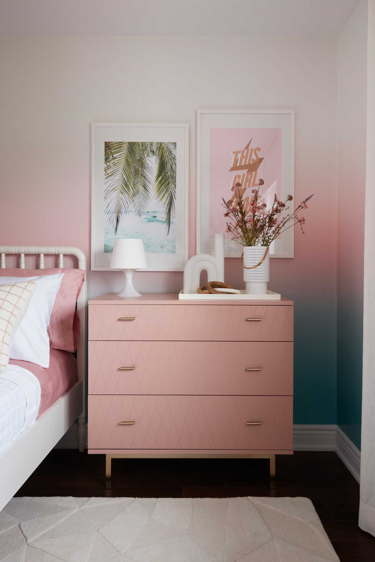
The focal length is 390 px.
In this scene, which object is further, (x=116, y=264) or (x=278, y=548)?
(x=116, y=264)

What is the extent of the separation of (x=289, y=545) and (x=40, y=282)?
1570 mm

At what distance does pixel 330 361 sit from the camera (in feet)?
7.79

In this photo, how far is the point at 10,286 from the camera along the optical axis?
5.65 ft

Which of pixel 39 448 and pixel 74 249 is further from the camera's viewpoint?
pixel 74 249

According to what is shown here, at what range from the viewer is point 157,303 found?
189 cm

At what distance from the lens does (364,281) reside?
1518 mm

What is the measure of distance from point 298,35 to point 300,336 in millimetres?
1797

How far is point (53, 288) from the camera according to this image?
1.96 m

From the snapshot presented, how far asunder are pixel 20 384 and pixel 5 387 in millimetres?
86

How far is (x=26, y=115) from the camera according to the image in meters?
2.36

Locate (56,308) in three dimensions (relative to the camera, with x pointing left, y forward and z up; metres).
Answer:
(0.68, 2.03, -0.14)

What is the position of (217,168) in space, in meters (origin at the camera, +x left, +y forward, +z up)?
(-0.18, 2.34, 0.68)

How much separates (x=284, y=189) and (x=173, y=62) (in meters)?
1.01

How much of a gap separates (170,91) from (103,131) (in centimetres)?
47

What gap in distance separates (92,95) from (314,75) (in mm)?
1338

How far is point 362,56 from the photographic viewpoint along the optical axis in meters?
2.00

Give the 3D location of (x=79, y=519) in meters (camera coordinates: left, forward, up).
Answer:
(0.46, 1.62, -1.00)

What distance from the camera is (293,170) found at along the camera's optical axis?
7.66 ft

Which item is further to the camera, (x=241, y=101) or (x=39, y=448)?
(x=241, y=101)

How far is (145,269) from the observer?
2.35 metres
